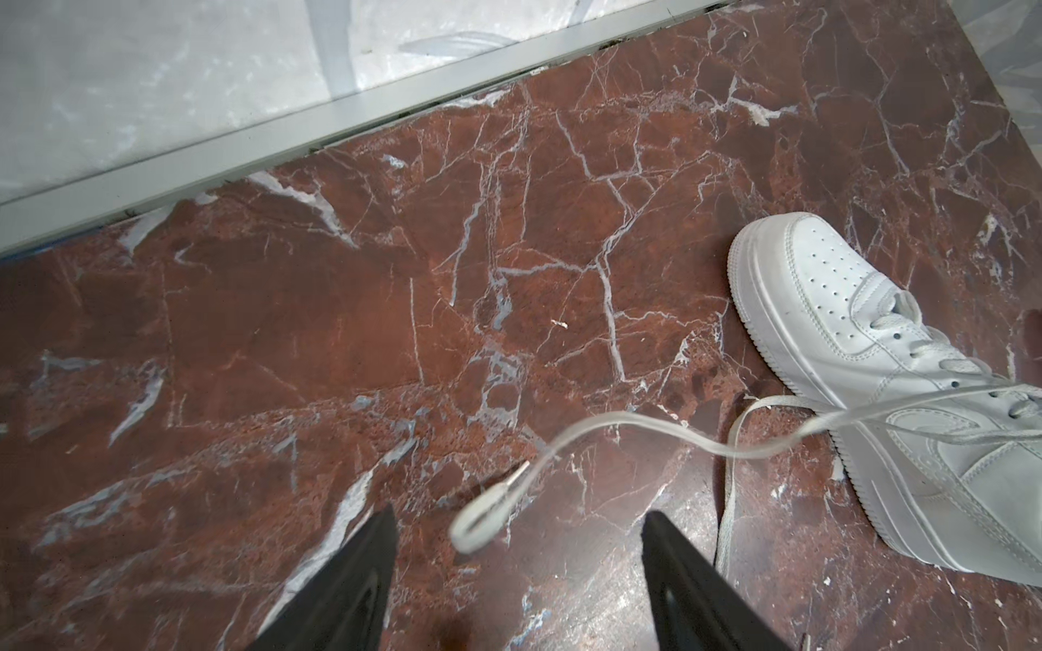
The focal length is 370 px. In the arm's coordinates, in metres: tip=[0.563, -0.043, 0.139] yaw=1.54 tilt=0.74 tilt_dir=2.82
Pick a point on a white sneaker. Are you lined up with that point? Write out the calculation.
White sneaker: at (935, 428)
Where the gripper would land if it went straight down: (460, 470)
Error right in the image ≈ 0.285 m
Error up in the image ≈ 0.020 m
Image right, in the arm's axes = (cos(yaw), sin(yaw)) = (cos(1.54), sin(1.54)) = (0.031, 1.000)
Image up, in the arm's axes = (-sin(yaw), cos(yaw)) = (-1.000, 0.031)
Move = error right × image right + error up × image up = 0.285 × (0.031, 1.000) + 0.020 × (-1.000, 0.031) = (-0.011, 0.286) m
New position = tip + move = (0.563, -0.043) + (-0.011, 0.286) = (0.552, 0.243) m
Length of the move = √((-0.011)² + 0.286²) = 0.286 m
Lined up (within 0.02 m)? 0.286 ≥ 0.02, so no
